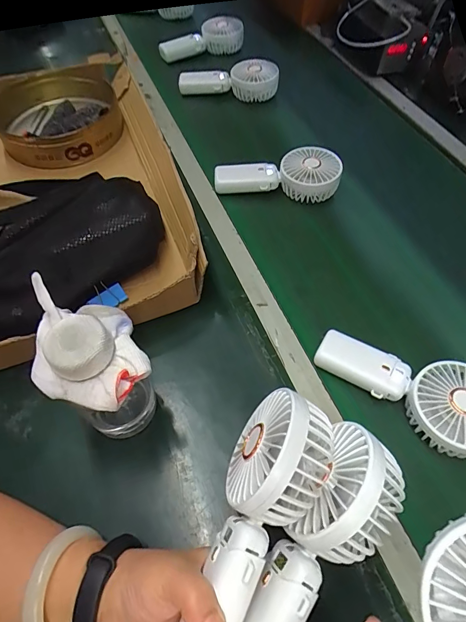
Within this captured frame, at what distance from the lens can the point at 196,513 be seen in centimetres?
33.0

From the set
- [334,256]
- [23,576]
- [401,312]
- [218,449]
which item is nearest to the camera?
[23,576]

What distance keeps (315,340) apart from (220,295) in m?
0.12

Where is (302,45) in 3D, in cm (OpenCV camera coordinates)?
(17.8, -67.8, 95.9)

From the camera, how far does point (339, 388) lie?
40.2 centimetres

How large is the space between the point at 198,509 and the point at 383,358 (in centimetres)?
23.2

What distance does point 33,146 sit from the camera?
0.51 m

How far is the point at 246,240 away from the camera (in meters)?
0.52

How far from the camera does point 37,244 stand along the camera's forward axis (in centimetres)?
40.6

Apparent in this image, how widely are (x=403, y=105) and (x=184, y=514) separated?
0.77 meters

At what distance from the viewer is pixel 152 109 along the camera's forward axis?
64.5 cm

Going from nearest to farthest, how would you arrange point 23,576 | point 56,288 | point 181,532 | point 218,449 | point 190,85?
1. point 23,576
2. point 181,532
3. point 218,449
4. point 56,288
5. point 190,85

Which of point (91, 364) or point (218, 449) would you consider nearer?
point (91, 364)

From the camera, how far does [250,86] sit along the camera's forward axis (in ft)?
2.29

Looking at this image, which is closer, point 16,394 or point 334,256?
point 16,394

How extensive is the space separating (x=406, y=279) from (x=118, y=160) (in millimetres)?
456

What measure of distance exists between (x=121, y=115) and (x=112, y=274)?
316 mm

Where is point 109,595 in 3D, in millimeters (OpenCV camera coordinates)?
(-80, 185, 245)

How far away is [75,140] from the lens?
0.54 m

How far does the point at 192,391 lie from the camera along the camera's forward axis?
387 mm

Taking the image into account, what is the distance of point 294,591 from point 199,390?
0.19 m

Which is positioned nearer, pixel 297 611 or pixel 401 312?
pixel 297 611

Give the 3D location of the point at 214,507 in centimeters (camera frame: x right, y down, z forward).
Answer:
(-1.6, 17.4, 33.2)
